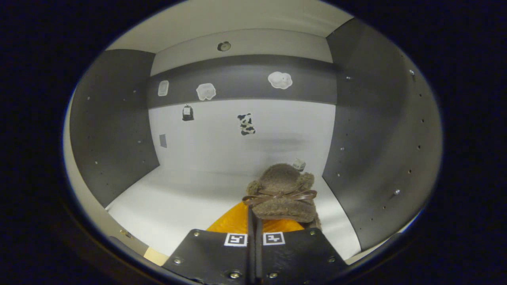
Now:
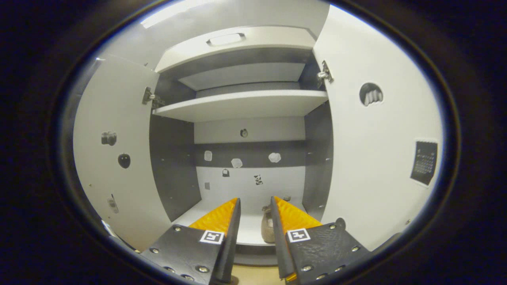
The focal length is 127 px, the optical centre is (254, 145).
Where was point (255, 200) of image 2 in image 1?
[243, 166]
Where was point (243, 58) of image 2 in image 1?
out of view
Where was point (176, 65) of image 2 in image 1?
out of view
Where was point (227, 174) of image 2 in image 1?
[190, 115]
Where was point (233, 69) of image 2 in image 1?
out of view
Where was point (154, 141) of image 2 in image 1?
out of view
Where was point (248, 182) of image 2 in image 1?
[227, 130]
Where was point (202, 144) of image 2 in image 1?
[158, 74]
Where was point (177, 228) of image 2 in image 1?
on the gripper
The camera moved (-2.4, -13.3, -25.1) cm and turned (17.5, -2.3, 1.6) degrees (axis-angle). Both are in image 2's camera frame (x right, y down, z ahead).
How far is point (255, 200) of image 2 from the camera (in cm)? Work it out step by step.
Match in image 1: (243, 166)
Lens distortion: too large to triangulate
Estimated depth ≈ 52.7 cm
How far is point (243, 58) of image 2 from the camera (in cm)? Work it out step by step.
Match in image 1: out of view, so can't triangulate
Estimated depth ≈ 28.0 cm
